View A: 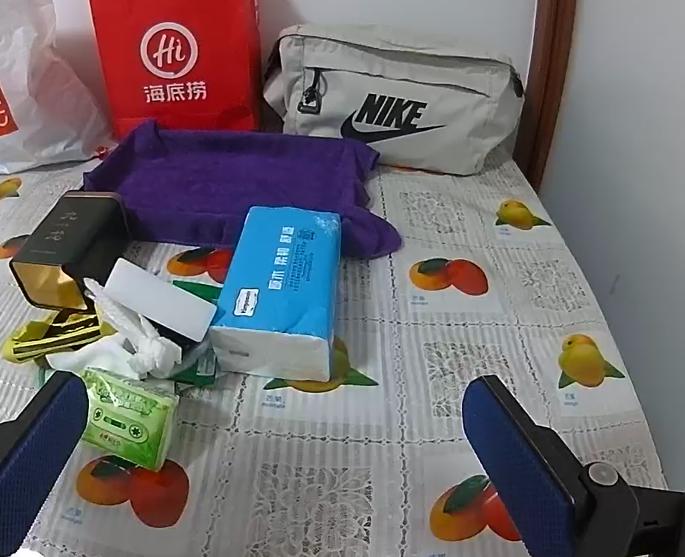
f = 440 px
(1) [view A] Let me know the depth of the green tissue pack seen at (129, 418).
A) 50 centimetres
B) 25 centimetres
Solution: B)
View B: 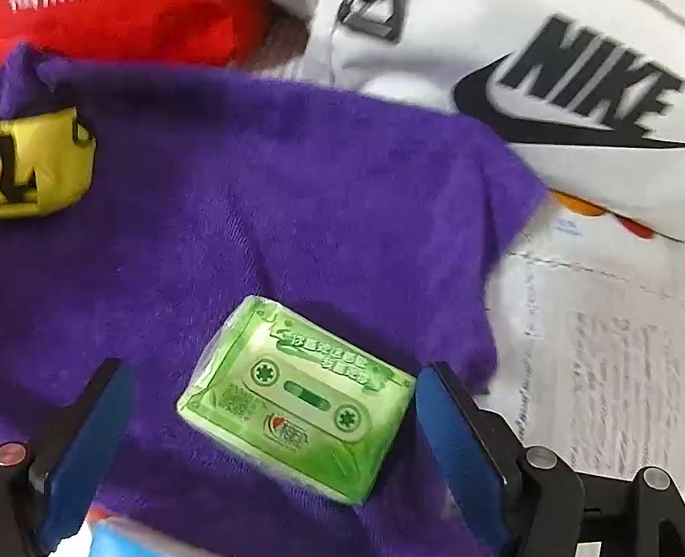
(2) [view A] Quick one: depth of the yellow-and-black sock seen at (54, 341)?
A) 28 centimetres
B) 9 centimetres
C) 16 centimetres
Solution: A)
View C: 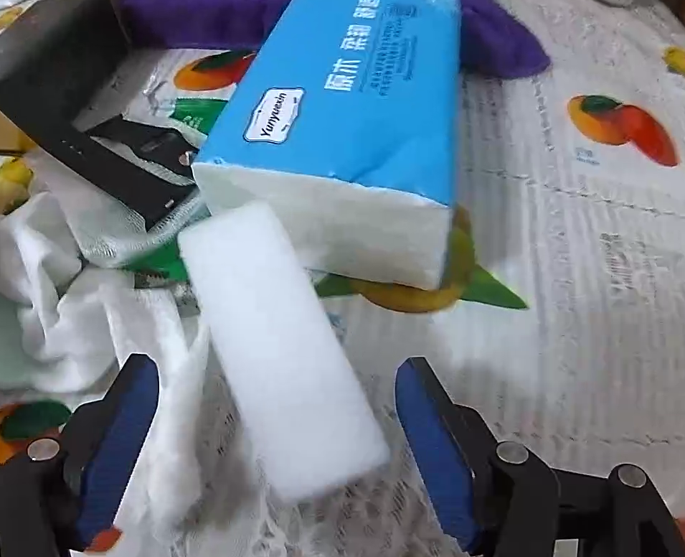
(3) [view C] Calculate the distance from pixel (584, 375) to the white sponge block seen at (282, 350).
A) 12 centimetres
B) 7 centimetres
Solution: A)
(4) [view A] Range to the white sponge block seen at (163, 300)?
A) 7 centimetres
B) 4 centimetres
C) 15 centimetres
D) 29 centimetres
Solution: D)
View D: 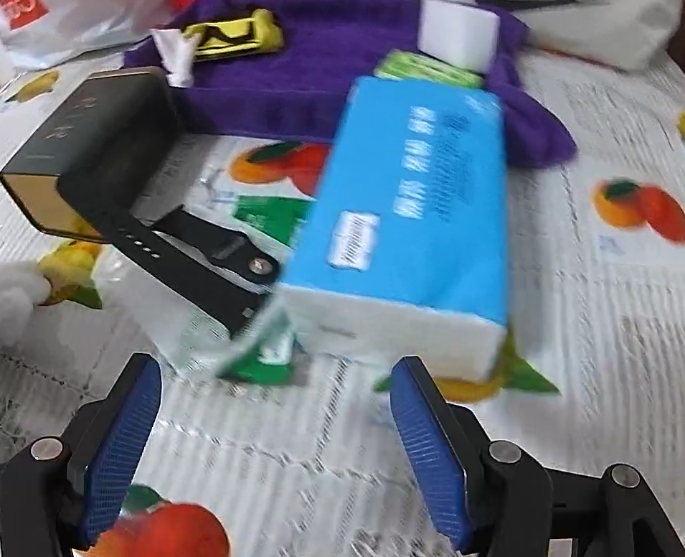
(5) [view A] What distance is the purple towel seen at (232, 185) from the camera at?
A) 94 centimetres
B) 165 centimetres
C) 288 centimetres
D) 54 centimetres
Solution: D)
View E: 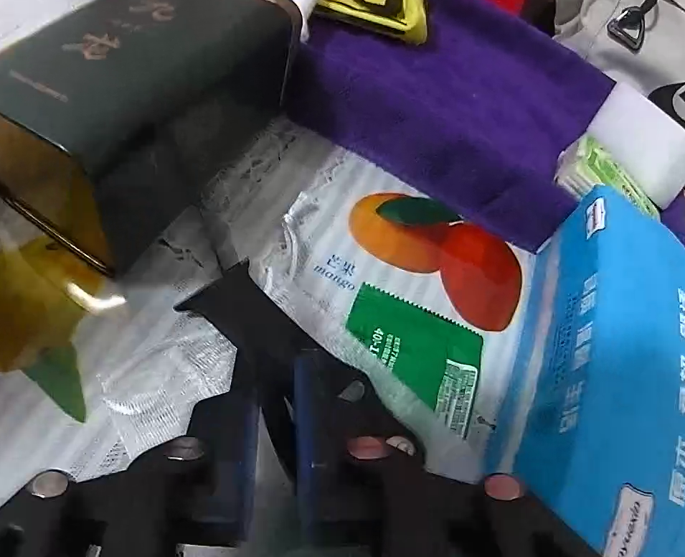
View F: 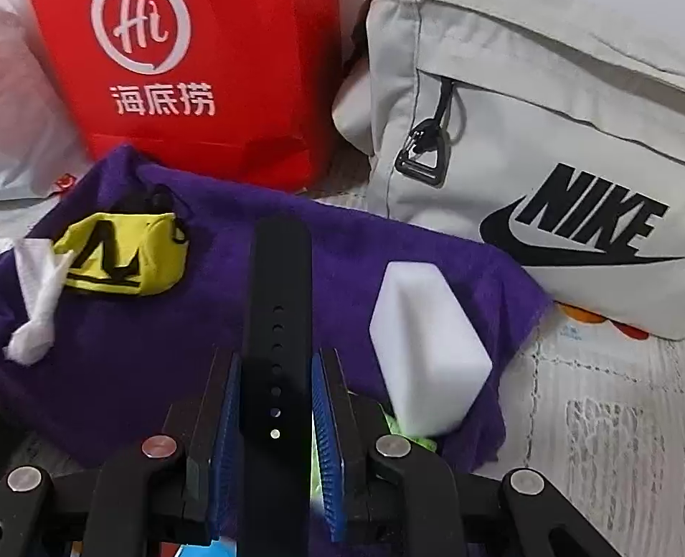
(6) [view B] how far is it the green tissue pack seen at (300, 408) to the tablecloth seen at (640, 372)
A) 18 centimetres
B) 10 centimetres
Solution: A)
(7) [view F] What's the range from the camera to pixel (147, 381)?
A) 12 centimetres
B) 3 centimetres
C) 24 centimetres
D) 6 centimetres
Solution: C)
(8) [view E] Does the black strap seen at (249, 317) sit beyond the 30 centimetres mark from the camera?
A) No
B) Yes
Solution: A)
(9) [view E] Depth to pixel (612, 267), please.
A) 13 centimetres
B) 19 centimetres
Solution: A)
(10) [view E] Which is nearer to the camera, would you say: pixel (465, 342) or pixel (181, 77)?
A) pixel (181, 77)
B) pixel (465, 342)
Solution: A)
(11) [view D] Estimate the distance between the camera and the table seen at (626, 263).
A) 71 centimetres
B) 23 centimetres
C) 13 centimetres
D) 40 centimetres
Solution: B)
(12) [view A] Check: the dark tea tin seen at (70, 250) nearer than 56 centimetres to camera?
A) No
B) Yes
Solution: B)
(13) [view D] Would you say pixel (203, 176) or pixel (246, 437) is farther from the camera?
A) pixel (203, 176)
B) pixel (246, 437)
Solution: A)
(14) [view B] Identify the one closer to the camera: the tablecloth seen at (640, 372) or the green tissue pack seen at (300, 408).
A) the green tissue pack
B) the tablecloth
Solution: A)
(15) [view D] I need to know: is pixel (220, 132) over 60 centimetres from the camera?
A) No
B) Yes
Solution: A)
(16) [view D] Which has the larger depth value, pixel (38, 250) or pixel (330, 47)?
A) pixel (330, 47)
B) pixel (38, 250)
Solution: A)
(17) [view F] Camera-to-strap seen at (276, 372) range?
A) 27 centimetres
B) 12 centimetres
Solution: B)
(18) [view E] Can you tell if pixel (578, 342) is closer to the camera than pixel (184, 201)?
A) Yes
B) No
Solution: A)
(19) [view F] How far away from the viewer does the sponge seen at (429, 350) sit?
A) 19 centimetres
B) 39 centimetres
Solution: A)
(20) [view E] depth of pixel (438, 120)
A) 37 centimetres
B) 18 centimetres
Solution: B)
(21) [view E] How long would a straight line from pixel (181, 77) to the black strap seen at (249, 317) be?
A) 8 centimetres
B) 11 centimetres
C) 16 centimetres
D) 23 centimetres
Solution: A)
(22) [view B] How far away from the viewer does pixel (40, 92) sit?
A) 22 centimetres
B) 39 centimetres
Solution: A)
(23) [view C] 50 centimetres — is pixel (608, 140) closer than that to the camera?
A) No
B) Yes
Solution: B)
